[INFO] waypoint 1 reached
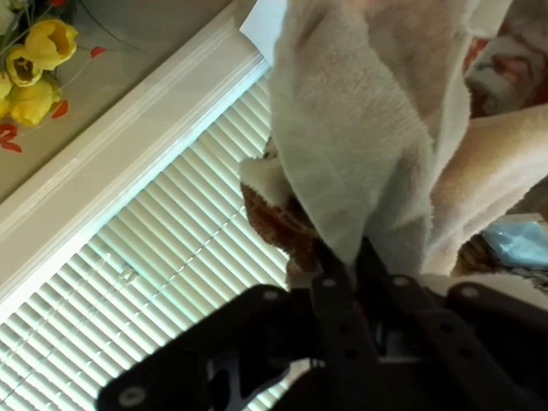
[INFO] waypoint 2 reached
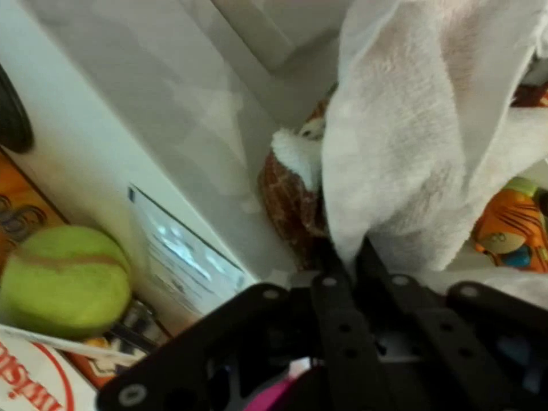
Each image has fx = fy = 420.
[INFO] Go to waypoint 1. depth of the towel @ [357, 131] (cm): 13.1
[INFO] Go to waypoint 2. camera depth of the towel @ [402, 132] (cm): 12.9
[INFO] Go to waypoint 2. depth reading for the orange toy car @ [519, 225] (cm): 45.3
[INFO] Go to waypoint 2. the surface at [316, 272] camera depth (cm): 14.9
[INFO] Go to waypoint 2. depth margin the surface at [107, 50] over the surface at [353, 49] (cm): 3.4
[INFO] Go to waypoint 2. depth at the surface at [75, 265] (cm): 20.5
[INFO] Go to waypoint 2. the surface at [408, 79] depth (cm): 12.5
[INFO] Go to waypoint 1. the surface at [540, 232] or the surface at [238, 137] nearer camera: surface at [540, 232]
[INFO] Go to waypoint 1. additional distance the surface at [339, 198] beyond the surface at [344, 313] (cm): 3.1
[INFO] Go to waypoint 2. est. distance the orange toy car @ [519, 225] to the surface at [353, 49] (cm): 40.9
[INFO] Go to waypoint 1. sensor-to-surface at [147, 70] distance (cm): 63.2
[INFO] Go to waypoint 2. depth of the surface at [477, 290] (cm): 12.0
